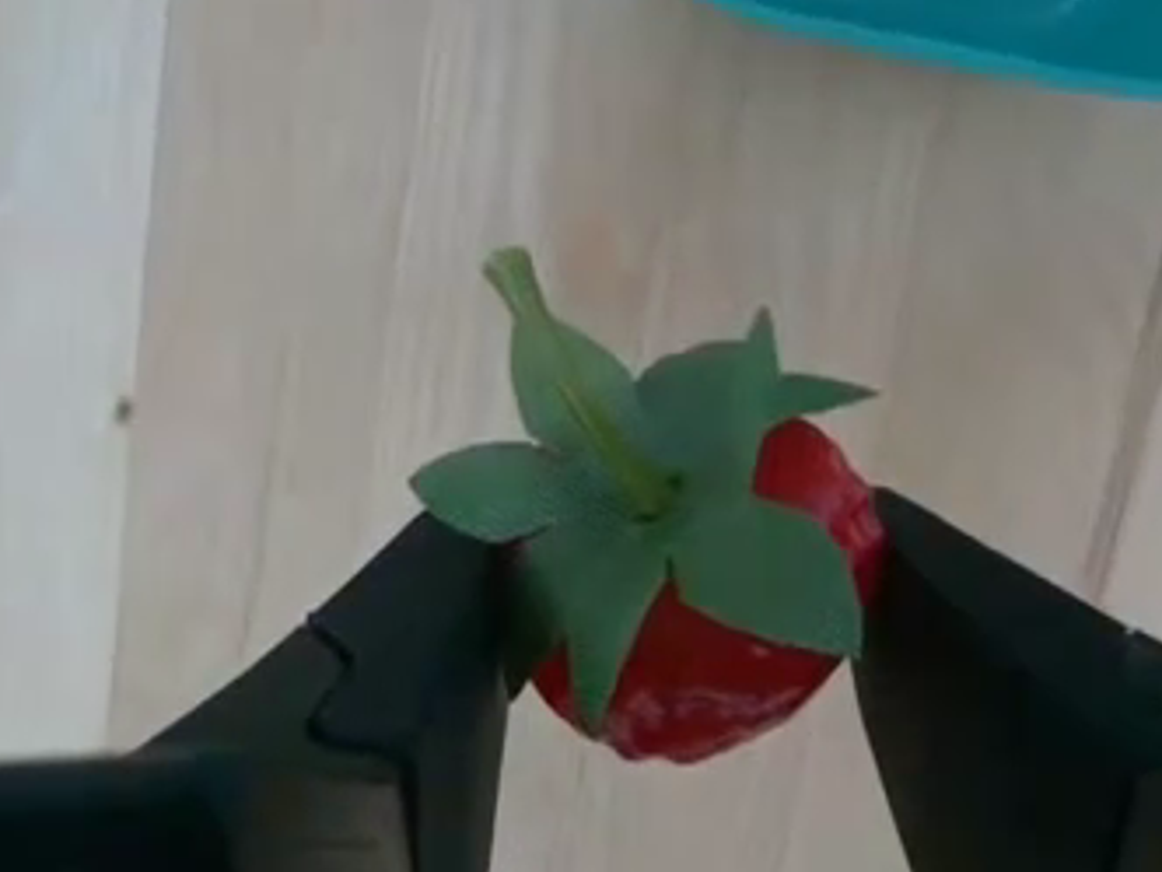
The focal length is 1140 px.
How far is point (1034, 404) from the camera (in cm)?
20.6
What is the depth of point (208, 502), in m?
0.213
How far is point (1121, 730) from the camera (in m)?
0.062
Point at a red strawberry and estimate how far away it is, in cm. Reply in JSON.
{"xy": [694, 593], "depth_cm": 8.0}
